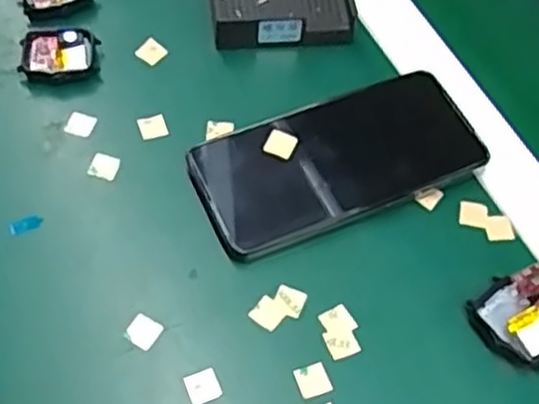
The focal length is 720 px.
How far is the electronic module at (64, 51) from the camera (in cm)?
45.3
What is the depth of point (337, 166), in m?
0.41
